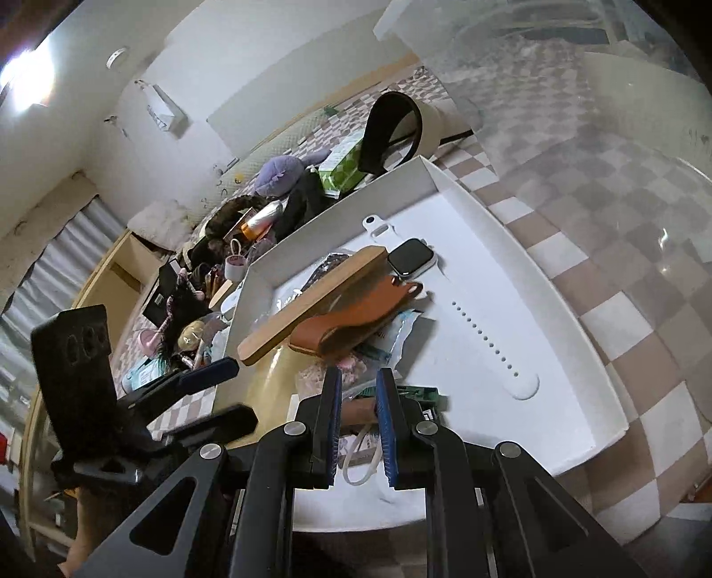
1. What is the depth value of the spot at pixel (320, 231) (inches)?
roughly 12.8 in
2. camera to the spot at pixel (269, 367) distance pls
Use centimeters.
roughly 21.5 cm
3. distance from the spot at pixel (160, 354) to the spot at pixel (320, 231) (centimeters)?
roughly 37.1 cm
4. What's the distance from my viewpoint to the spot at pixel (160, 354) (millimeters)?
roughly 402 mm
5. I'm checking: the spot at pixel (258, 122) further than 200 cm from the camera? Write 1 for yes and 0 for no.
0
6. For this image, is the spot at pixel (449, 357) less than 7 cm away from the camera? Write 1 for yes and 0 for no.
0
